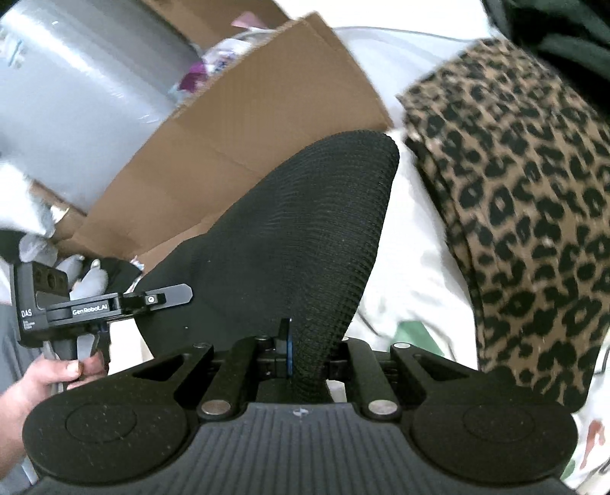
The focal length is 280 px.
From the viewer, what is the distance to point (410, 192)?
0.923ft

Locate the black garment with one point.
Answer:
[305, 229]

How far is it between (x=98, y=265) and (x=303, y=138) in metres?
0.76

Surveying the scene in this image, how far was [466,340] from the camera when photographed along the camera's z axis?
19.2 cm

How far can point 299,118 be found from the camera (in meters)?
0.35

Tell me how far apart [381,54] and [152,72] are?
1.573ft

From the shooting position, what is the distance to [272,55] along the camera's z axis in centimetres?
25.6

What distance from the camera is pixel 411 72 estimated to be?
0.29 m

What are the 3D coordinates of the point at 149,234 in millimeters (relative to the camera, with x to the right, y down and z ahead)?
(-408, -62, 685)

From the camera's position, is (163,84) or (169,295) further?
(163,84)

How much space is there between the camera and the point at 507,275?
0.16m

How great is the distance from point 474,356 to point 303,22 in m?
0.35

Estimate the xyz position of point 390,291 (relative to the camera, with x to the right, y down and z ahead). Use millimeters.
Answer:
(87, 33, 261)

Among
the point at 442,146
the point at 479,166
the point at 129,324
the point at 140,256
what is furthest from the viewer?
the point at 140,256

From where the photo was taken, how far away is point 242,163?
1.450 feet

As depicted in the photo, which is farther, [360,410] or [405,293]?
[405,293]

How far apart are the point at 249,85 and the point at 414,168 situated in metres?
0.22

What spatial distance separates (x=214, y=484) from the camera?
0.03 m
